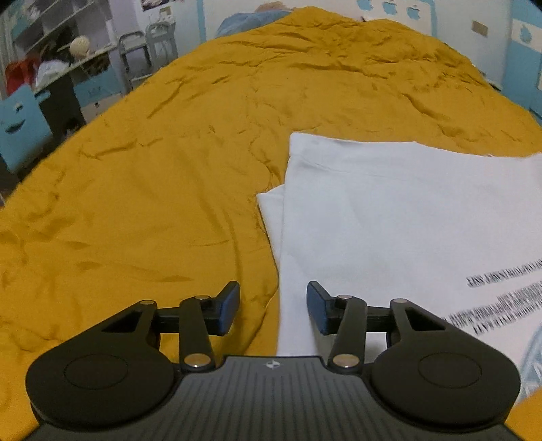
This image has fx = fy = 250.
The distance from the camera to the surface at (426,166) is 10.2 inches.
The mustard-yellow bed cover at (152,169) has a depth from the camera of 11.5 inches.
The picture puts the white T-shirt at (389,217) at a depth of 8.2 inches.
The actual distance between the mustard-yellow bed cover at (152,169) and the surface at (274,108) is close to 9.2 inches.
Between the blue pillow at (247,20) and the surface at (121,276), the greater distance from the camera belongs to the blue pillow at (247,20).
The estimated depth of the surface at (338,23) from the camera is 33.0 inches.
